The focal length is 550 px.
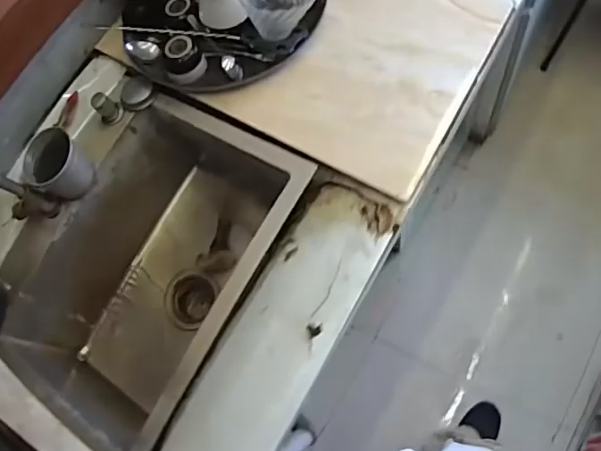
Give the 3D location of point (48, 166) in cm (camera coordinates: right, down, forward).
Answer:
(-37.0, -7.9, 73.9)

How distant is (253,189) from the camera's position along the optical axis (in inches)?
36.98

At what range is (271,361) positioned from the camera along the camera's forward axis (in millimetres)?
687

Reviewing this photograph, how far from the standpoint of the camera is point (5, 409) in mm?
689

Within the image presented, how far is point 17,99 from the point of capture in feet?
2.495

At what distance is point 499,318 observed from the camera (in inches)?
58.39

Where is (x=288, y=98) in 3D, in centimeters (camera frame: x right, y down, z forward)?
(-1.9, -18.2, 77.9)

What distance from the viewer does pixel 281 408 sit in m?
0.673

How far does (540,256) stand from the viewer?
1.503 metres

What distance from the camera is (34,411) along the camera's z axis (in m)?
0.693

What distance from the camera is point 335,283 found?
0.710 m
